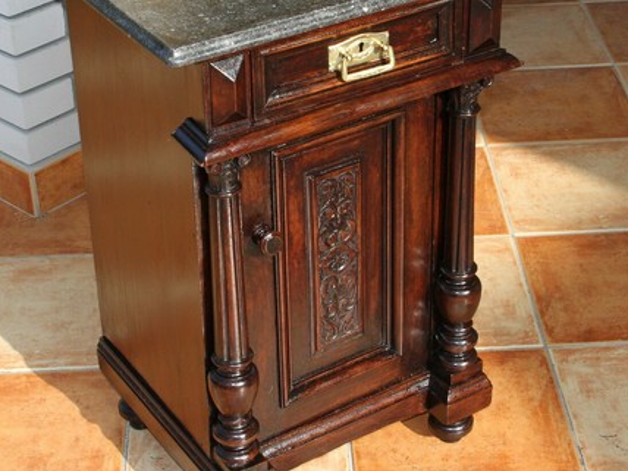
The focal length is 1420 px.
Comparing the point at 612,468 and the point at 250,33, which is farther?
the point at 612,468

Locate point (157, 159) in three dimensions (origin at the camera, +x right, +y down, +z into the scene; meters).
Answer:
(-0.24, -0.12, 2.20)

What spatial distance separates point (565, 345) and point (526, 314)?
0.41 ft

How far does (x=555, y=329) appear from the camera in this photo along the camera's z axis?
289 centimetres

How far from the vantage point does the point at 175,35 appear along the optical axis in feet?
6.28

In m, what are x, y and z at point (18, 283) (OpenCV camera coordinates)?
(-0.64, 0.10, 3.05)

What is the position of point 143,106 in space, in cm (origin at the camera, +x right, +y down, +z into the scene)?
(-26, -20, 219)

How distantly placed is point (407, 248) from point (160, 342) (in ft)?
1.48

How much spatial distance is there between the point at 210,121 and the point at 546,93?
74.1 inches

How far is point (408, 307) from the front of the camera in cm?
246

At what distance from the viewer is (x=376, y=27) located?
2.09 metres

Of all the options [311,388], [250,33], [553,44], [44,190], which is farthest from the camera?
[553,44]

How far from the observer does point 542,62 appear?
3850 millimetres

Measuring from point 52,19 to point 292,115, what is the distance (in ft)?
3.80

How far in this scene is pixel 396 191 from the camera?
231cm

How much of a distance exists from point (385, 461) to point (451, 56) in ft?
2.55

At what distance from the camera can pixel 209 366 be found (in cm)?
229

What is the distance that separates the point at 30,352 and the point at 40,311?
0.13 metres

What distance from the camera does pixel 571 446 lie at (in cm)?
259

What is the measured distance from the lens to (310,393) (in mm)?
2405

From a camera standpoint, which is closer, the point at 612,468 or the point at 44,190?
the point at 612,468

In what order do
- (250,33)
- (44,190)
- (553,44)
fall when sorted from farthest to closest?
(553,44) > (44,190) > (250,33)

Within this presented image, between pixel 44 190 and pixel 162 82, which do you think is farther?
pixel 44 190
